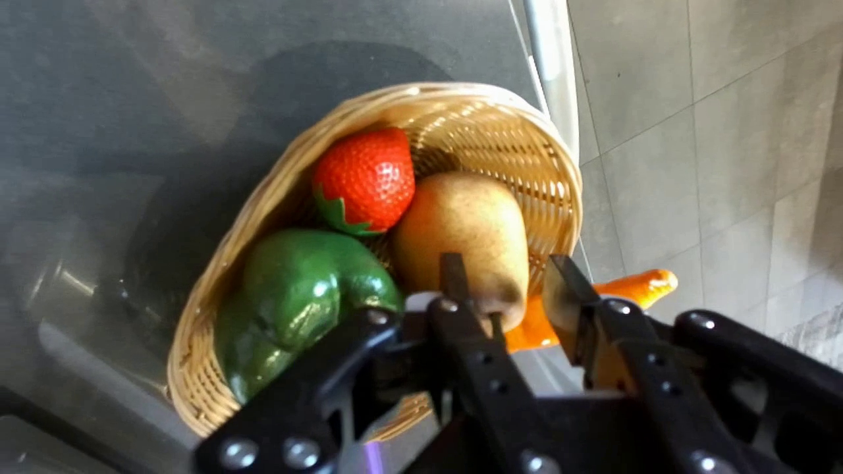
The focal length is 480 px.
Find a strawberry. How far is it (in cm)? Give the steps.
Pixel: (369, 177)
Edge pixels: (313, 193), (414, 175)
Size in pixels = sqrt((414 - 313)**2 + (193 - 175)**2) = 103 px
Actual size ~ 4.2 cm
Distance = focal length * actual size / size in pixels = 480 * 4.2 / 103 = 19.6 cm
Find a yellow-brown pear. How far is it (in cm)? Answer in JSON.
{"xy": [463, 220], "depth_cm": 19.6}
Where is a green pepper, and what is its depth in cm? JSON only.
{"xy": [296, 296], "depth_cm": 17.5}
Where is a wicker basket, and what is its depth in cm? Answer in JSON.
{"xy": [547, 164], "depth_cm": 20.5}
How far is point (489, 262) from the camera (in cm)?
19.2
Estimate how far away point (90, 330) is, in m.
0.26
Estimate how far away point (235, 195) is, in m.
0.23
